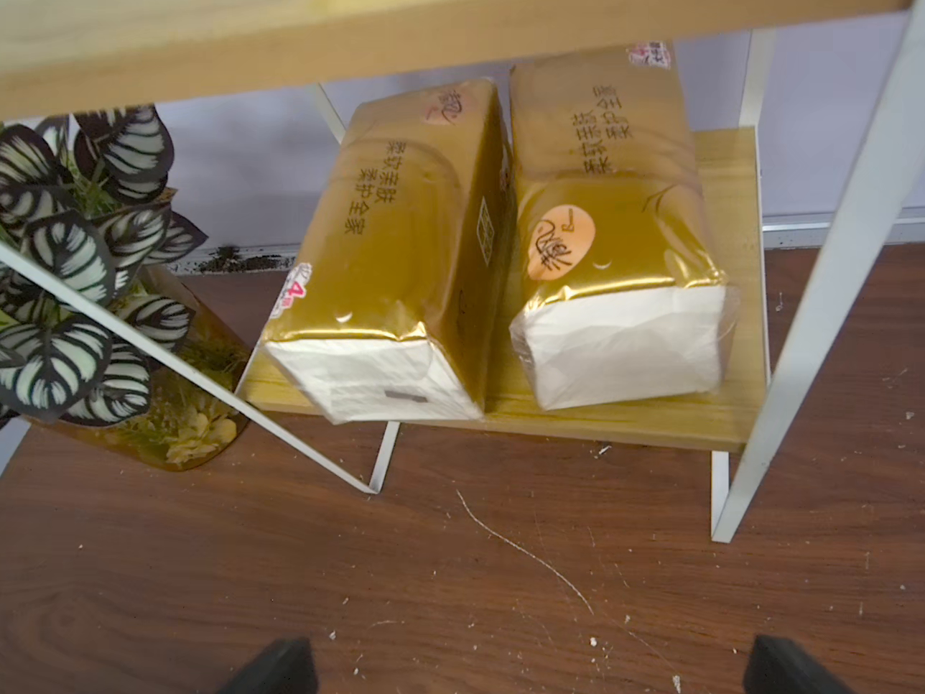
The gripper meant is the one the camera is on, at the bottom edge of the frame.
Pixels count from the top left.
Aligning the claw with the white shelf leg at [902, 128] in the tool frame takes 2.8 inches right and 3.5 inches up.
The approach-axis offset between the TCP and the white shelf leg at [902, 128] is 1.6 inches.
